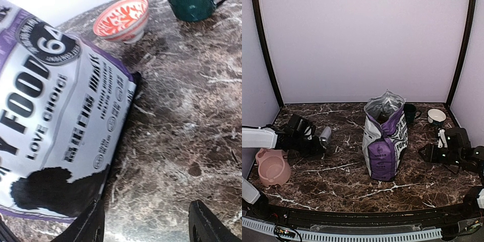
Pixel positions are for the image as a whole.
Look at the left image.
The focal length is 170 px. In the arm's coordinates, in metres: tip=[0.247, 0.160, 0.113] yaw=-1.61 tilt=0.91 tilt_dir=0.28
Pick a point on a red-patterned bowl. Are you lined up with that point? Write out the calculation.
Red-patterned bowl: pixel (121, 19)
Spot straight below the gripper: (181, 199)
Error right in the picture ≈ -0.088 m
Error up in the picture ≈ 0.335 m
Picture right, in the arm's axes = (cos(yaw), sin(yaw)) = (cos(-1.61), sin(-1.61)) = (-0.039, -0.999)
Picture up, in the arm's axes = (-sin(yaw), cos(yaw)) = (0.999, -0.039)
Move = error right × picture right + error up × picture up = -0.088 × (-0.039, -0.999) + 0.335 × (0.999, -0.039) = (0.338, 0.075) m
Target = tip + move = (0.247, 0.160) + (0.338, 0.075) = (0.585, 0.235) m
Distance to move = √(0.338² + 0.075²) = 0.346 m
Lined up (within 0.02 m)? 0.346 ≥ 0.02, so no
